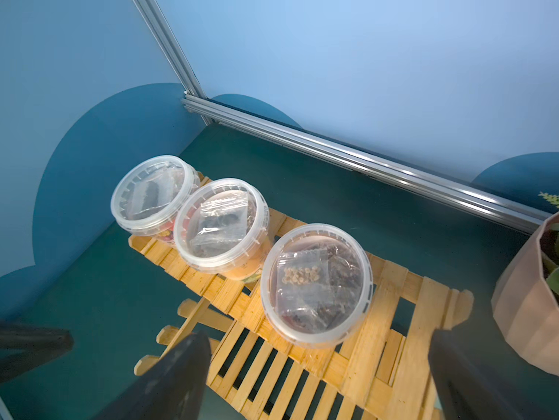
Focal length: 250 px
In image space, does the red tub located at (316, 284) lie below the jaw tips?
No

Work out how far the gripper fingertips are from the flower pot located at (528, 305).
Approx. 35.7 centimetres

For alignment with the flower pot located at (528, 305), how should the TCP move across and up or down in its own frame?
26.9 centimetres to the right, then 16.0 centimetres down

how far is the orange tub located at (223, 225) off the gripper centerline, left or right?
7.1 centimetres to the left

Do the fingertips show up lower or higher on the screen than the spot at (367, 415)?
Higher

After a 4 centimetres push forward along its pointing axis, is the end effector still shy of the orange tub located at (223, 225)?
Yes

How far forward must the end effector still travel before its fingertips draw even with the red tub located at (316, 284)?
Approx. 5.1 centimetres

